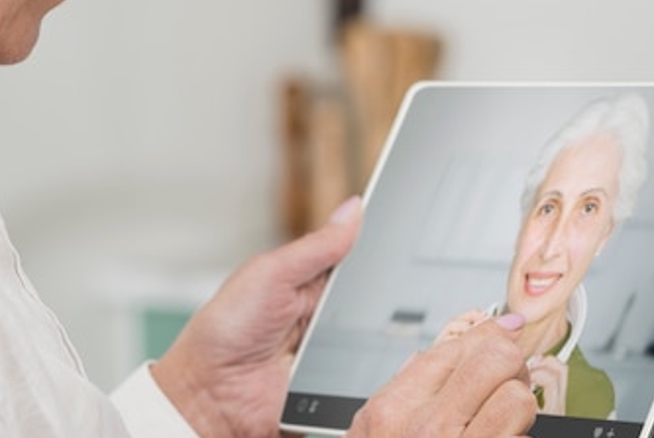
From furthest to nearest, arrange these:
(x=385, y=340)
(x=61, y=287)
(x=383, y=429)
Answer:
(x=61, y=287) > (x=385, y=340) > (x=383, y=429)

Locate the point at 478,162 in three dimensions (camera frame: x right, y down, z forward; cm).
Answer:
(11, -4, 123)

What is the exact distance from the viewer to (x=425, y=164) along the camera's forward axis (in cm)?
126

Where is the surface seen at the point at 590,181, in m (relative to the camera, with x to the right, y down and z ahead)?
(0.18, -0.02, 1.15)

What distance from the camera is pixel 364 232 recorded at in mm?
1276

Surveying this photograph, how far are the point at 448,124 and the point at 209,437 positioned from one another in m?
0.30

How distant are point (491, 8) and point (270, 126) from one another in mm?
476

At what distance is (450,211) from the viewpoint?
1.22 meters

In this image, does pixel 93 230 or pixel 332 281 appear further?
pixel 93 230

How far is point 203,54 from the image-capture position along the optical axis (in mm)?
3118

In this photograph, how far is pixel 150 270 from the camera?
9.59 feet

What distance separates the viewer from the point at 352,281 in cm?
125

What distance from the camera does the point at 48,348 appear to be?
2.85ft

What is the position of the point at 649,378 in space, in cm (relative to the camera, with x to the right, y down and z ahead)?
(19, 10, 104)

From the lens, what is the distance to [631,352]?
1.06 m

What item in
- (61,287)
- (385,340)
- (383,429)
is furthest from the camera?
(61,287)

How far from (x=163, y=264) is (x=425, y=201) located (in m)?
1.79

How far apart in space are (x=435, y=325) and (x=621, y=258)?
0.14 meters

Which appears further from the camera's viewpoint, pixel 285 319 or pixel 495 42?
pixel 495 42

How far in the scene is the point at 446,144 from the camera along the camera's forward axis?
1254mm

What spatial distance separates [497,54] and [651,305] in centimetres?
221

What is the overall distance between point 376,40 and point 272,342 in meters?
1.92

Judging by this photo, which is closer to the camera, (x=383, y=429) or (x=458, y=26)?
(x=383, y=429)
